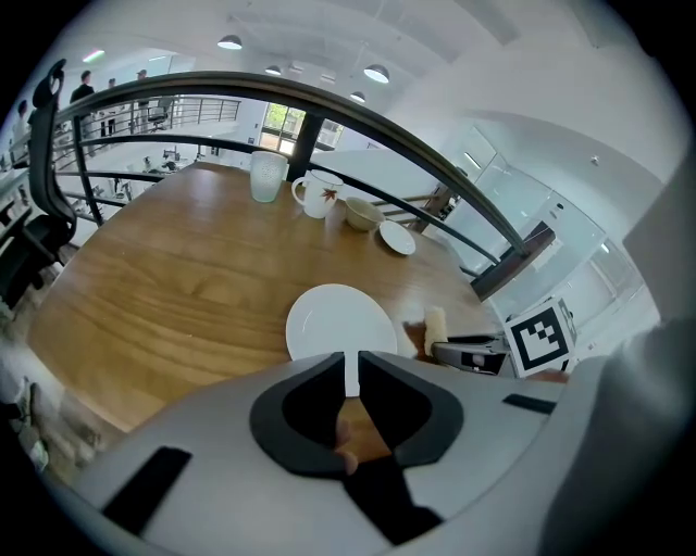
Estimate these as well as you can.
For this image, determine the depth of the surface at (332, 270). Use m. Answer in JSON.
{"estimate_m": 0.281}
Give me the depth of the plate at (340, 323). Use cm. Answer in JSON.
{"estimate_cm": 21.9}
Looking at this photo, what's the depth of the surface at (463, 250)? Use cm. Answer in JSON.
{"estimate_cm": 316.2}
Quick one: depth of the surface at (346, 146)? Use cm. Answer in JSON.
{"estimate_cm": 283.8}
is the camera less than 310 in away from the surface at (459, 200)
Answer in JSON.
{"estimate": true}
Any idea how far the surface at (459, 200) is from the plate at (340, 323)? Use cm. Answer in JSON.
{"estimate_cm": 475.3}
